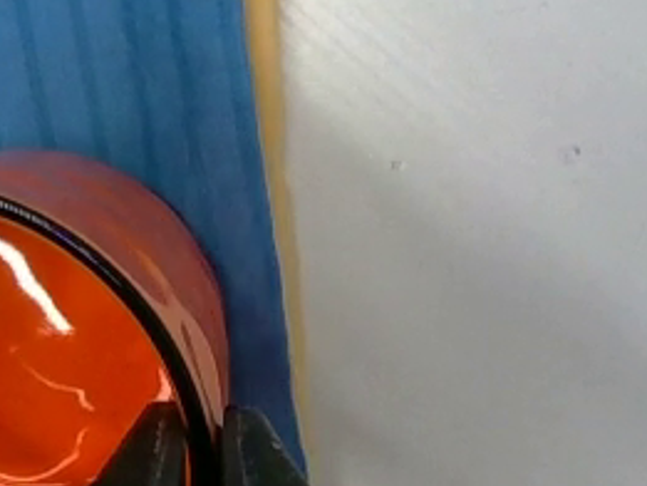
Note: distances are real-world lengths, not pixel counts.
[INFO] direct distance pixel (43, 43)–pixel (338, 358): 96 millimetres
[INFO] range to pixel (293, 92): 218 millimetres
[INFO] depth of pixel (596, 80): 226 millimetres
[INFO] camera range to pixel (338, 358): 226 millimetres
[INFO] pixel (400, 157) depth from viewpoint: 223 millimetres
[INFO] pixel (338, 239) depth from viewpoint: 223 millimetres
